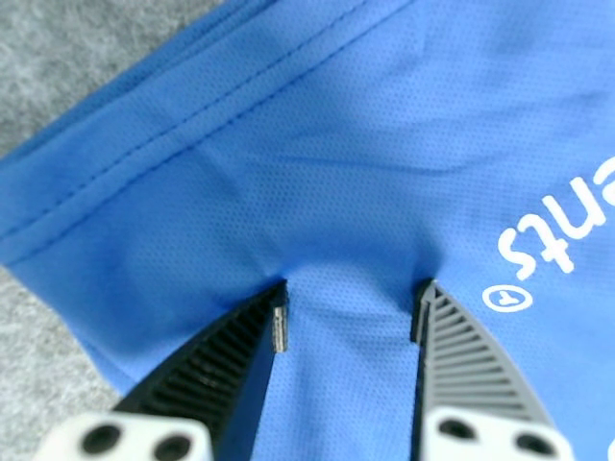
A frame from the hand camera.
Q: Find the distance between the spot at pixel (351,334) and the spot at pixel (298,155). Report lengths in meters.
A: Roughly 0.063 meters.
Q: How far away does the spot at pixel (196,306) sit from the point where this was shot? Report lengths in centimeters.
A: Roughly 13.3 centimeters.
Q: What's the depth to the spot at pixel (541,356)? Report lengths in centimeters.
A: Roughly 15.2 centimeters.
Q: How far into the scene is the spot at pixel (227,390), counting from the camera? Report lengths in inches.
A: Roughly 3.6 inches.
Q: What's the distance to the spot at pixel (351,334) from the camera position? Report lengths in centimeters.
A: Roughly 14.5 centimeters.
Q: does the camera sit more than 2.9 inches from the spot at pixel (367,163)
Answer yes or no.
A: Yes.
